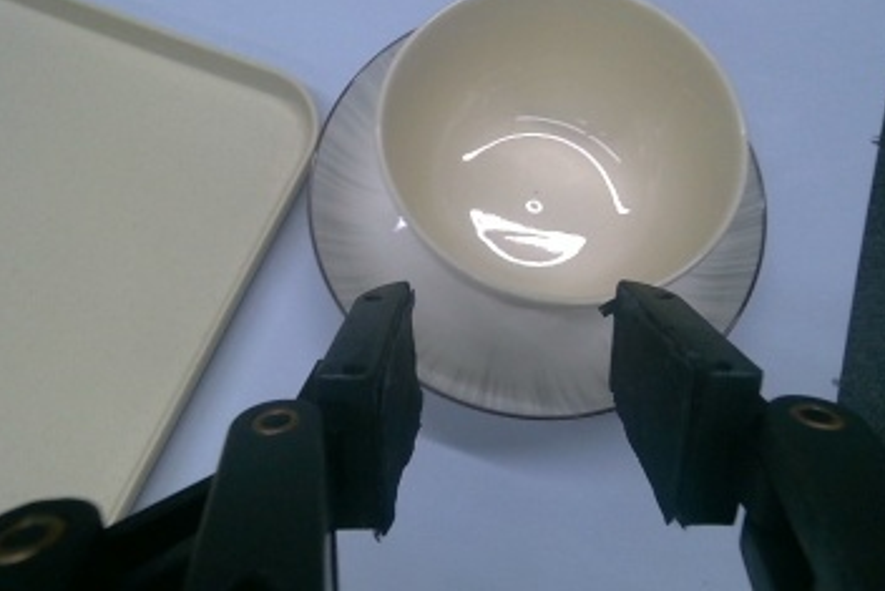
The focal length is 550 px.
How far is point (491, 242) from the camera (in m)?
0.23
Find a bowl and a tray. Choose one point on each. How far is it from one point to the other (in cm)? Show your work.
Bowl: pixel (561, 142), depth ≈ 23.6 cm
Tray: pixel (124, 142), depth ≈ 24.8 cm
Offset across the image ≈ 19.7 cm
Depth offset = 24.8 − 23.6 = 1.2 cm
Total distance = √(offset across the image² + depth offset²) = √(19.7² + 1.2²) = 19.7 cm
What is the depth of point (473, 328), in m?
0.22
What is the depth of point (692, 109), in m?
0.19
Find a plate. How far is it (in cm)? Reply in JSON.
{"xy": [509, 353], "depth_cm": 20.9}
